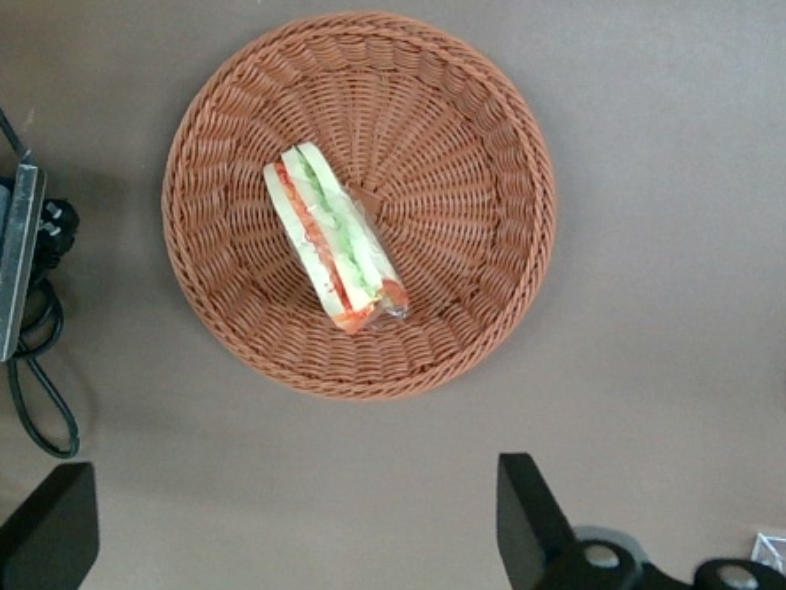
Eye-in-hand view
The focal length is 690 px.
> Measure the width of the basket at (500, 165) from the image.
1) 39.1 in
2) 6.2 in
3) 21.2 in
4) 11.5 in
4) 11.5 in
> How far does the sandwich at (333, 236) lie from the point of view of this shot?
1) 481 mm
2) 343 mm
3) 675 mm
1) 481 mm
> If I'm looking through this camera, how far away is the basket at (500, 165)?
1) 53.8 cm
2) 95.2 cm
1) 53.8 cm
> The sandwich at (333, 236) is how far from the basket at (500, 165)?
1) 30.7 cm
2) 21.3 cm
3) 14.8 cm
3) 14.8 cm
